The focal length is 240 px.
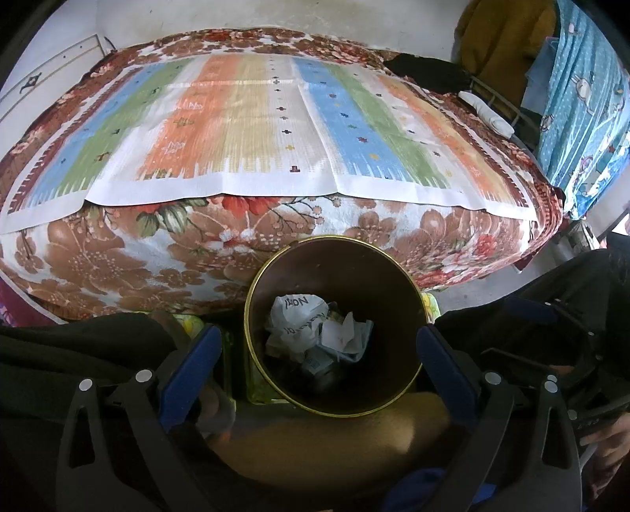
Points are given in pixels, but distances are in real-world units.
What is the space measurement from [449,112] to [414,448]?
111.6 centimetres

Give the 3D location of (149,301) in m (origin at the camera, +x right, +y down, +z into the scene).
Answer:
(-0.363, 0.087, 0.422)

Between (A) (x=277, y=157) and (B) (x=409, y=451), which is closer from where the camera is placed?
(B) (x=409, y=451)

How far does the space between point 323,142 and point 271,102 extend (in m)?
0.194

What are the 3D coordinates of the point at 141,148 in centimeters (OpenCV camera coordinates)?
(-29.0, -18.4, 28.6)

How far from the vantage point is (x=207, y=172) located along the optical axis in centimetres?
28.5

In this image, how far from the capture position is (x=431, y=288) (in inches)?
27.24

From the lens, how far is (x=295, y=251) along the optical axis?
13.05 inches

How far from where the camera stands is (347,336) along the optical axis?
42.6cm

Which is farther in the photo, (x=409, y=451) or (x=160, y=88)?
(x=160, y=88)

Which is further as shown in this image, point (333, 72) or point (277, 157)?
point (333, 72)

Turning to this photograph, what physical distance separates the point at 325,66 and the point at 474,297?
1258 mm

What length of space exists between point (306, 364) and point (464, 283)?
1010 millimetres

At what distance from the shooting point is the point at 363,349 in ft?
1.351

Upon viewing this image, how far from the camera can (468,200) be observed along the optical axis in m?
0.416

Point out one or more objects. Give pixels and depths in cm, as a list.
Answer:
- bed (118, 260): 28.5 cm
- striped cloth (276, 130): 36.9 cm

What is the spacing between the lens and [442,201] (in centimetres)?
38.5

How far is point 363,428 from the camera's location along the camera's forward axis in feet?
0.809
